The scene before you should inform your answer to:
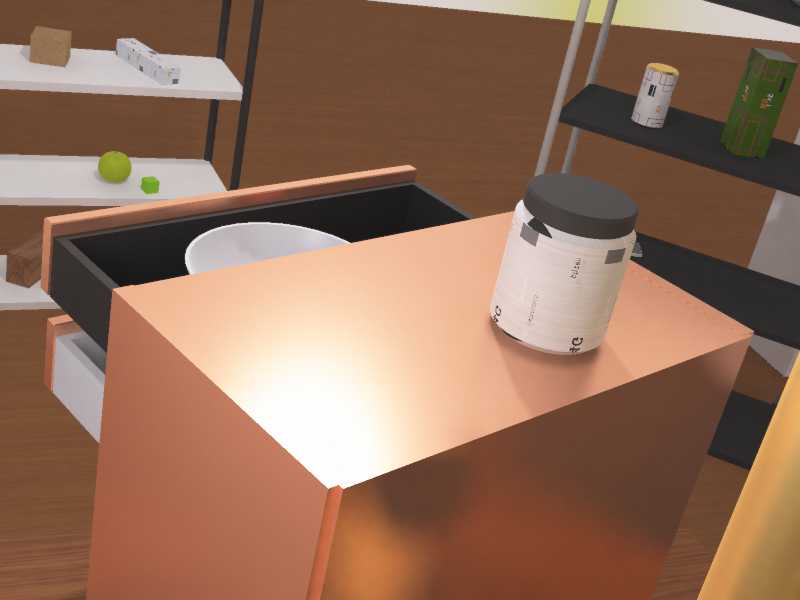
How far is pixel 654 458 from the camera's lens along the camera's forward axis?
2.861 ft

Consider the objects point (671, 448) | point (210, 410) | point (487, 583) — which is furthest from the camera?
point (671, 448)

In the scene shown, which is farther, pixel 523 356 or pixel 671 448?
pixel 671 448

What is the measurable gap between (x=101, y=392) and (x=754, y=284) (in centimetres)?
197.9

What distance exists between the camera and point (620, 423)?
0.806m

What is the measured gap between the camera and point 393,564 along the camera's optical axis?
0.694 metres

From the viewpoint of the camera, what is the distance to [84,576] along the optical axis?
99.8 cm

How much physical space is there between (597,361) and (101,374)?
36.7 centimetres

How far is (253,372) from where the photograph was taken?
0.705 m

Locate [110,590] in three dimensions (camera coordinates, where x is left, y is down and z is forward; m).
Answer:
(0.213, 0.214, 0.850)

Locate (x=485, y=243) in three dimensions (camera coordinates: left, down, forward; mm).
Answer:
(-70, -46, 941)

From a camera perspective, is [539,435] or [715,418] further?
[715,418]

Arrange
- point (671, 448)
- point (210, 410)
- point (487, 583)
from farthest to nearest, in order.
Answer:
point (671, 448)
point (487, 583)
point (210, 410)

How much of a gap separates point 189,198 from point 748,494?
50.8 cm

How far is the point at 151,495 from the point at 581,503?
0.988 feet

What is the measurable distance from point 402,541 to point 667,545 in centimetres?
36.9

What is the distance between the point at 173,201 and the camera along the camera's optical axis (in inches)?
36.96

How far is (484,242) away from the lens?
942mm

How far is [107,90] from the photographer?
7.619ft

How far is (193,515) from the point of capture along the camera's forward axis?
0.735m

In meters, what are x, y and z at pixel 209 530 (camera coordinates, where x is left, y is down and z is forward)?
(0.119, 0.144, 0.723)

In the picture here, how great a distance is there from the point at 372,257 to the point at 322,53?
3.838 m

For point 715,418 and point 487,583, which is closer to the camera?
point 487,583
